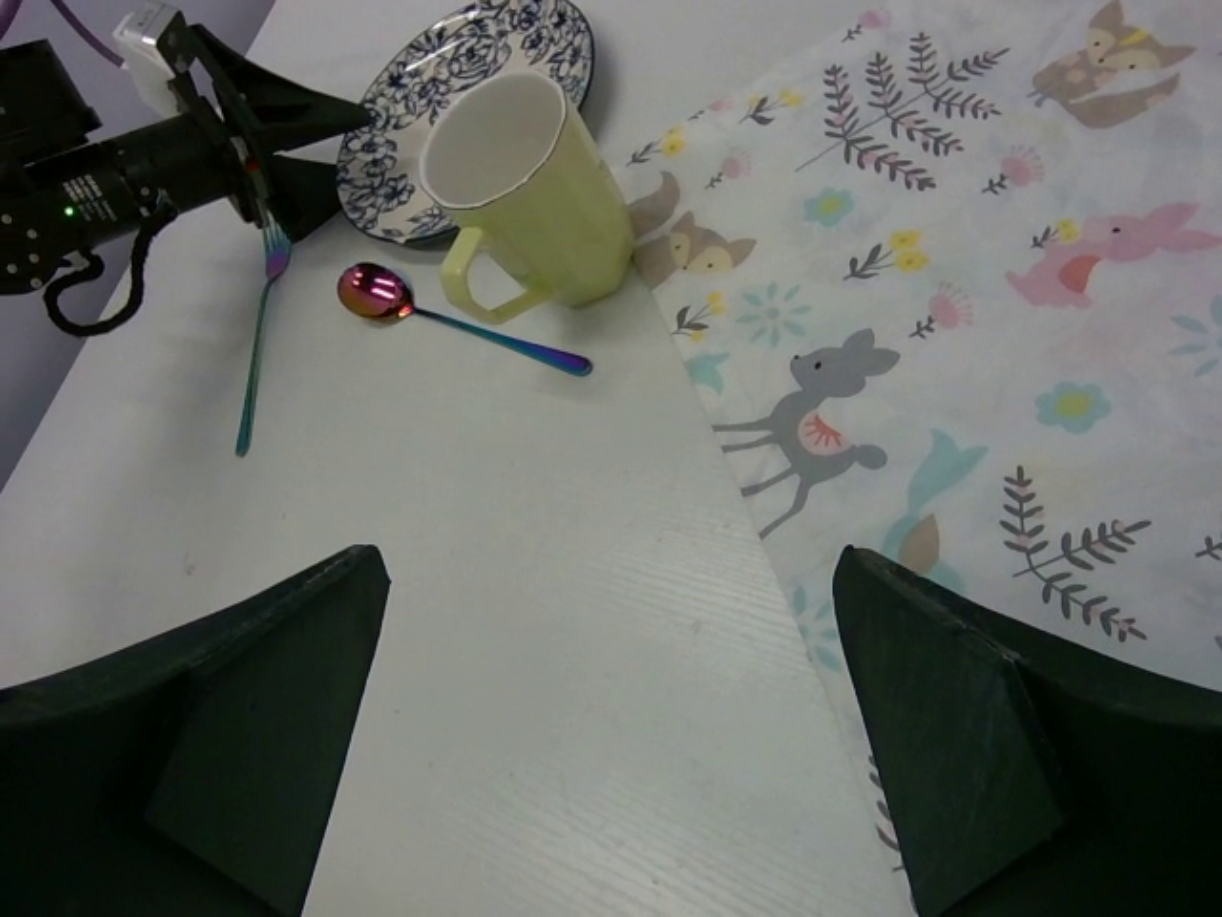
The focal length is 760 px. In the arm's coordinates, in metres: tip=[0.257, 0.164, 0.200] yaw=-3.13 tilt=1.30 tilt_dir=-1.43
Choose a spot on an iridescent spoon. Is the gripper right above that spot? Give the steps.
Iridescent spoon: at (371, 291)
Spot straight below the gripper: (806, 680)
Gap right in the image ≈ -0.254 m
Gap up in the image ≈ 0.258 m
Image right, in the arm's axes = (cos(yaw), sin(yaw)) = (cos(-3.13), sin(-3.13)) = (-1.000, -0.012)
Image up, in the arm's axes = (-sin(yaw), cos(yaw)) = (0.012, -1.000)
Move = gap right × image right + gap up × image up = -0.254 × (-1.000, -0.012) + 0.258 × (0.012, -1.000) = (0.257, -0.255) m
New position = tip + move = (0.257, 0.164) + (0.257, -0.255) = (0.514, -0.091) m
Length of the move = √(0.257² + (-0.255)²) = 0.362 m
Lined up (within 0.02 m)? 0.362 ≥ 0.02, so no
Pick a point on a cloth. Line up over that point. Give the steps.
Cloth: at (930, 253)
Spot straight below the gripper: (806, 680)
Gap right in the image ≈ 0.079 m
Gap up in the image ≈ 0.194 m
Image right, in the arm's axes = (cos(yaw), sin(yaw)) = (cos(-3.13), sin(-3.13)) = (-1.000, -0.012)
Image up, in the arm's axes = (-sin(yaw), cos(yaw)) = (0.012, -1.000)
Move = gap right × image right + gap up × image up = 0.079 × (-1.000, -0.012) + 0.194 × (0.012, -1.000) = (-0.077, -0.195) m
New position = tip + move = (0.257, 0.164) + (-0.077, -0.195) = (0.180, -0.031) m
Length of the move = √((-0.077)² + (-0.195)²) = 0.210 m
Lined up before the move (within 0.02 m)? 0.210 ≥ 0.02, so no
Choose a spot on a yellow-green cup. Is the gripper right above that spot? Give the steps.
Yellow-green cup: at (554, 201)
Spot straight below the gripper: (806, 680)
Gap right in the image ≈ -0.079 m
Gap up in the image ≈ 0.213 m
Image right, in the arm's axes = (cos(yaw), sin(yaw)) = (cos(-3.13), sin(-3.13)) = (-1.000, -0.012)
Image up, in the arm's axes = (-sin(yaw), cos(yaw)) = (0.012, -1.000)
Move = gap right × image right + gap up × image up = -0.079 × (-1.000, -0.012) + 0.213 × (0.012, -1.000) = (0.082, -0.212) m
New position = tip + move = (0.257, 0.164) + (0.082, -0.212) = (0.339, -0.048) m
Length of the move = √(0.082² + (-0.212)²) = 0.227 m
Lined up (within 0.02 m)? 0.227 ≥ 0.02, so no
